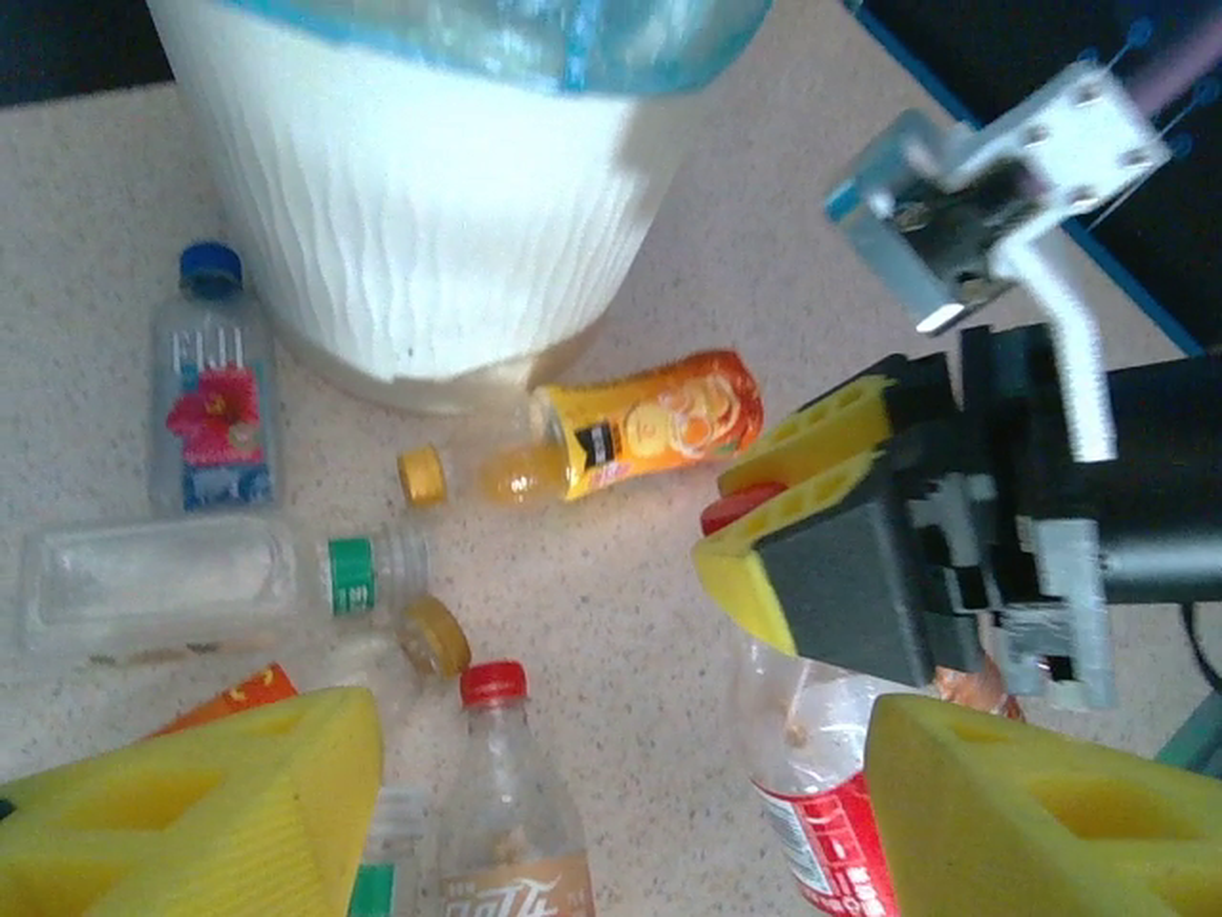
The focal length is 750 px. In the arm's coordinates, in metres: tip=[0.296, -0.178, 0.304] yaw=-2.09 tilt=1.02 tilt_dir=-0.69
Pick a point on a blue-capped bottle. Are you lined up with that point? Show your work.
Blue-capped bottle: at (207, 383)
Spot straight below the gripper: (462, 837)
Error right in the picture ≈ -0.142 m
Error up in the picture ≈ 0.187 m
Picture right, in the arm's axes = (cos(yaw), sin(yaw)) = (cos(-2.09), sin(-2.09)) = (-0.496, -0.868)
Picture up, in the arm's axes = (-sin(yaw), cos(yaw)) = (0.868, -0.496)
Move = error right * picture right + error up * picture up = -0.142 * (-0.496, -0.868) + 0.187 * (0.868, -0.496) = (0.233, 0.031) m
Goal = tip + move = (0.296, -0.178) + (0.233, 0.031) = (0.529, -0.147) m
Distance to move = sqrt(0.233^2 + 0.031^2) = 0.235 m
Lined up (within 0.02 m)? 0.235 >= 0.02, so no
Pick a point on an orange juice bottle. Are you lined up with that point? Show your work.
Orange juice bottle: at (640, 425)
Spot straight below the gripper: (462, 837)
Error right in the picture ≈ 0.072 m
Error up in the picture ≈ 0.197 m
Picture right, in the arm's axes = (cos(yaw), sin(yaw)) = (cos(-2.09), sin(-2.09)) = (-0.496, -0.868)
Picture up, in the arm's axes = (-sin(yaw), cos(yaw)) = (0.868, -0.496)
Move = error right * picture right + error up * picture up = 0.072 * (-0.496, -0.868) + 0.197 * (0.868, -0.496) = (0.135, -0.160) m
Goal = tip + move = (0.296, -0.178) + (0.135, -0.160) = (0.431, -0.338) m
Distance to move = sqrt(0.135^2 + (-0.160)^2) = 0.209 m
Lined up (within 0.02 m)? 0.209 >= 0.02, so no
